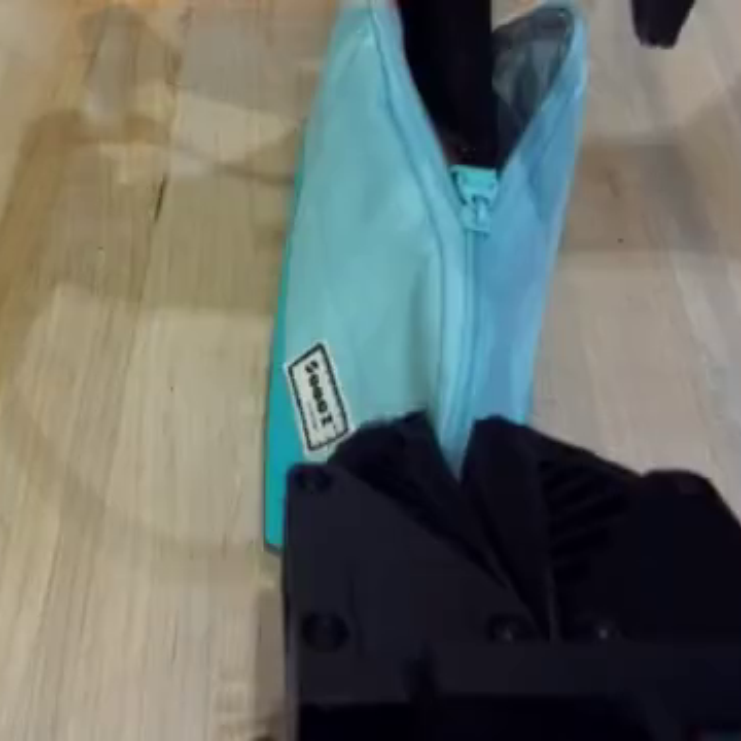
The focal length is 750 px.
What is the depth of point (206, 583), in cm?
25.3
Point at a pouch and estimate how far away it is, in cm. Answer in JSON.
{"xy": [412, 268], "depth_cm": 22.1}
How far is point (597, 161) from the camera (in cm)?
35.8
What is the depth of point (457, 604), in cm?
11.0
